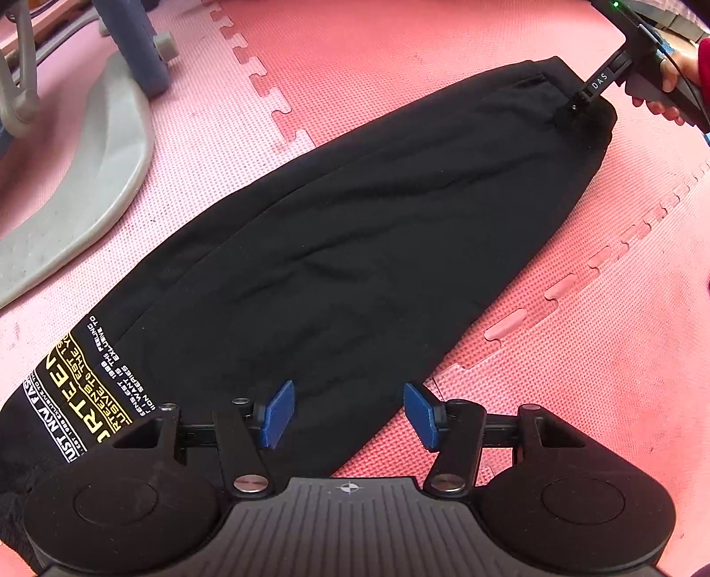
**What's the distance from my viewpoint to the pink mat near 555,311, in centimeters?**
29.0 centimeters

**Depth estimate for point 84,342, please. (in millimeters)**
222 millimeters

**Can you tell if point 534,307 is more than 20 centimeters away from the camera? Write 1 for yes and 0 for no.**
1

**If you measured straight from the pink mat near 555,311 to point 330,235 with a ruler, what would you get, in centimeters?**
22.4 centimeters

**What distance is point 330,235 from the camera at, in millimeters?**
257 millimeters

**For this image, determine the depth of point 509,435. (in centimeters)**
9.4 centimeters

